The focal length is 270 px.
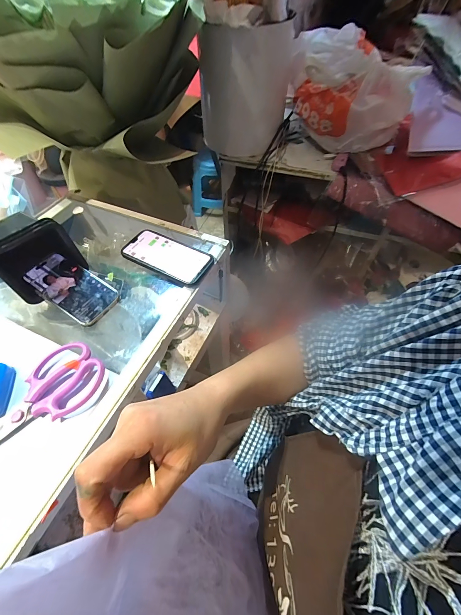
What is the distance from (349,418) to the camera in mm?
227

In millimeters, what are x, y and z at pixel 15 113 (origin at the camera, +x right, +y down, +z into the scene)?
(-414, -374, 526)

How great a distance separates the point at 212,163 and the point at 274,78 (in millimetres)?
872

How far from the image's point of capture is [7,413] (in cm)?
34.0

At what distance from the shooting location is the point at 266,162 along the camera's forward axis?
0.745m

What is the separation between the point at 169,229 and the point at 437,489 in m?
0.521

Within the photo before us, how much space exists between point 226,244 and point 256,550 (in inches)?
17.90

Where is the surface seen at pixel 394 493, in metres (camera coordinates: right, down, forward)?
(0.105, 0.119, 0.174)

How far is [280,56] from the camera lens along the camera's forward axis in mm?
664

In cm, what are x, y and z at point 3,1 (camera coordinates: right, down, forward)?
(-30.7, -41.5, 37.0)

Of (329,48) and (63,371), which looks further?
(329,48)

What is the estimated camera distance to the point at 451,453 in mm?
164

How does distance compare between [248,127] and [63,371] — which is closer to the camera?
[63,371]

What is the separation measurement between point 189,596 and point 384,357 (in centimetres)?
24.9

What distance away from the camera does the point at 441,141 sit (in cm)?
65.3

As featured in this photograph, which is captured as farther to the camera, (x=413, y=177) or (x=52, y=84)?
(x=413, y=177)

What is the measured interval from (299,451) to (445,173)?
0.727 m

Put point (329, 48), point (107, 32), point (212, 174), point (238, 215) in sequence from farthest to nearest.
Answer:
point (212, 174) → point (238, 215) → point (329, 48) → point (107, 32)

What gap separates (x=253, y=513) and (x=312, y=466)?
0.164 metres

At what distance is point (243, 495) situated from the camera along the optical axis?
0.370 metres

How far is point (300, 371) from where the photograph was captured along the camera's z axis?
337 millimetres

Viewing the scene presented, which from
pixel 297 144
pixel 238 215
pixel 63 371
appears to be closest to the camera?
pixel 63 371

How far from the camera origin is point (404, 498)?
0.548 feet
